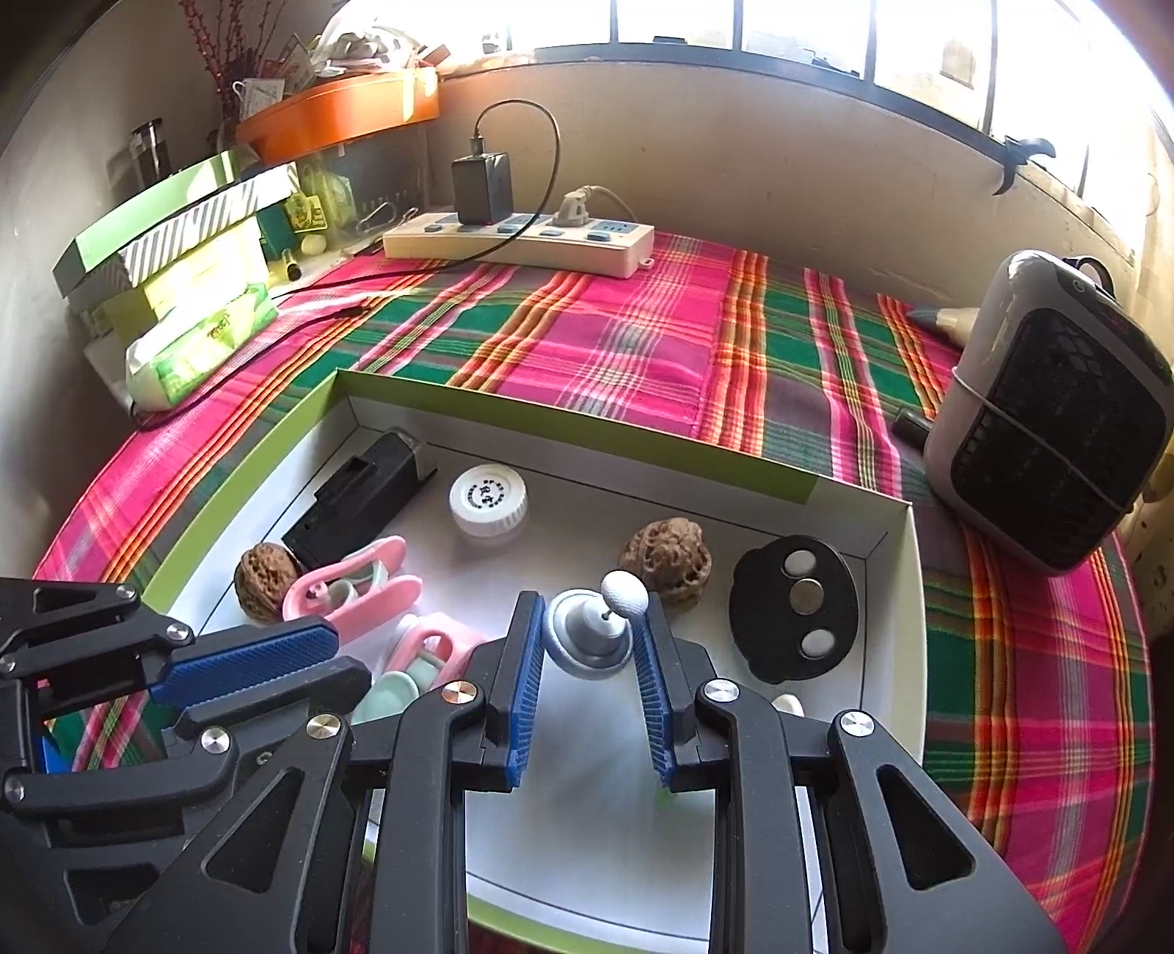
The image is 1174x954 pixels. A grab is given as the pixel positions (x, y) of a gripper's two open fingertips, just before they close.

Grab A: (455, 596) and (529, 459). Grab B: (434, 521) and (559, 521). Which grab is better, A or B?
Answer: B

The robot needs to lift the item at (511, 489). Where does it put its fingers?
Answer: [[421, 524], [572, 511]]

